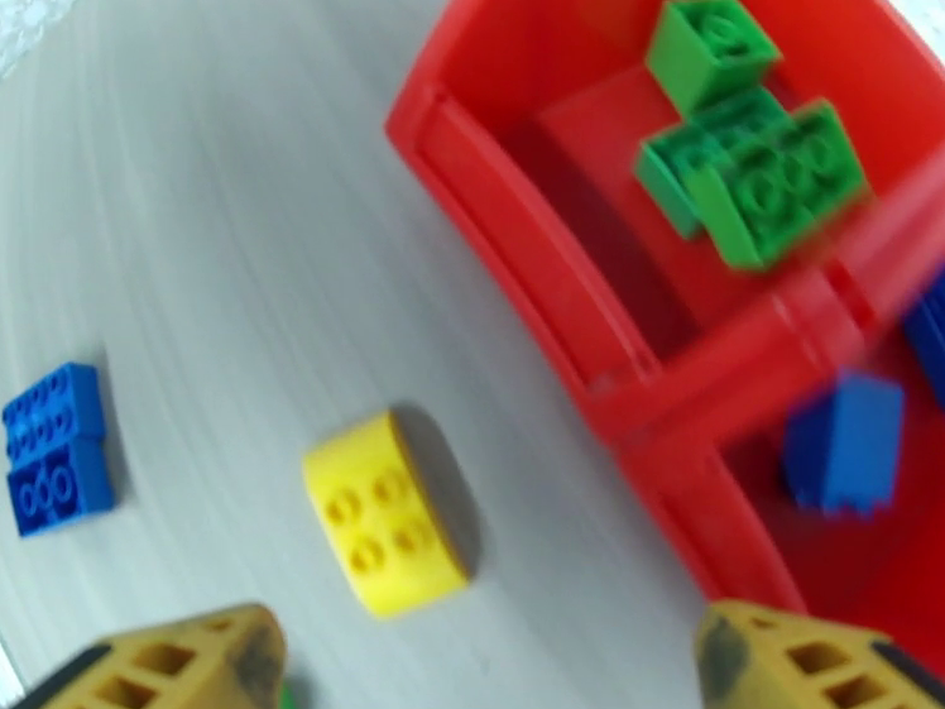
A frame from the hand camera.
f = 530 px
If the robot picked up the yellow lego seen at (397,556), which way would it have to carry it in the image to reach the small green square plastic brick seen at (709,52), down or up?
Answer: up
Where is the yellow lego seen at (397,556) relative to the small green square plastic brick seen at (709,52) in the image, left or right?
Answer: left
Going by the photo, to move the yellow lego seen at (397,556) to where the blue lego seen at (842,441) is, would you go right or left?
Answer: right
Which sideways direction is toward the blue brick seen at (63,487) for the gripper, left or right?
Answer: left
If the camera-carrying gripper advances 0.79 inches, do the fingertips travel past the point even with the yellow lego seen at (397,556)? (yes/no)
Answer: No
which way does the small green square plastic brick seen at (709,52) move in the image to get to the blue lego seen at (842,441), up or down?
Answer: down
